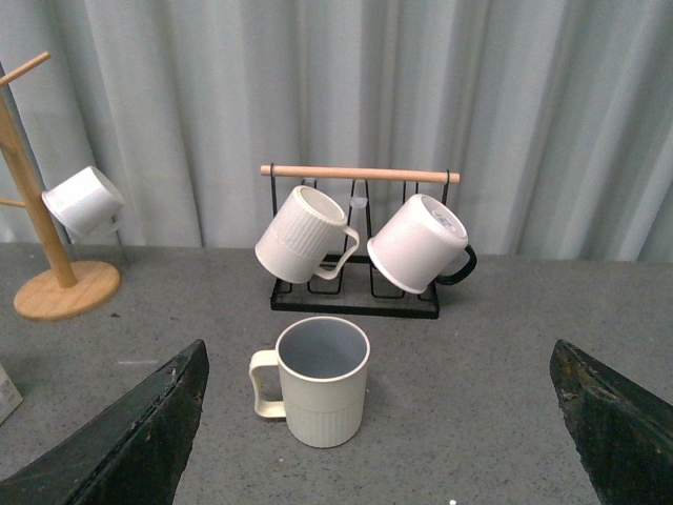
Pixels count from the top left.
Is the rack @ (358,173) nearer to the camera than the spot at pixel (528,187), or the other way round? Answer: The rack @ (358,173).
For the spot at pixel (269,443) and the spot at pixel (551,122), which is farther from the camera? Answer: The spot at pixel (551,122).
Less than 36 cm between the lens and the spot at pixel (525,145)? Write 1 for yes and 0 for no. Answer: 0
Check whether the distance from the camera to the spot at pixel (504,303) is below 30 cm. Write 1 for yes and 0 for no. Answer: 0
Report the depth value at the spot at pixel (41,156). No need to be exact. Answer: Approx. 61 cm.
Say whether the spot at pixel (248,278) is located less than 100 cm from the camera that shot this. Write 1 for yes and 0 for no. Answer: 1
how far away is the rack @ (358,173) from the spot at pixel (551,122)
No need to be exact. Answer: Approx. 32 cm.
